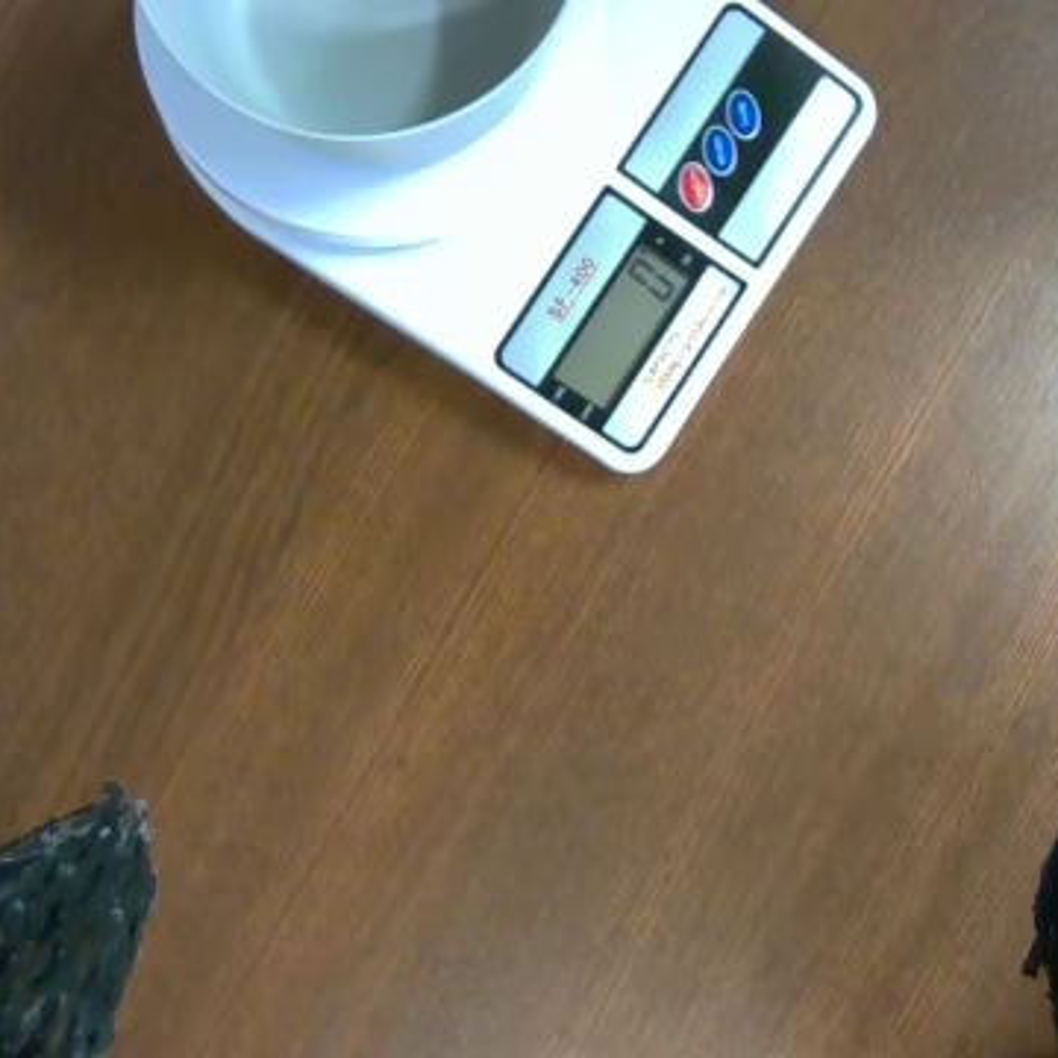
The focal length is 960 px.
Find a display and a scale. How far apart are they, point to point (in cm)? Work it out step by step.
Display: pixel (639, 304), depth ≈ 30.7 cm
Scale: pixel (571, 254), depth ≈ 30.4 cm
Difference in the image plane ≈ 2.6 cm
Depth difference = 30.7 - 30.4 = 0.3 cm
Total distance = √(difference in the image plane² + depth difference²) = √(2.6² + 0.3²) = 2.6 cm
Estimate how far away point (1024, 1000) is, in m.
0.32
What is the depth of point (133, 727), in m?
0.32
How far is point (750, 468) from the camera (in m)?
0.32
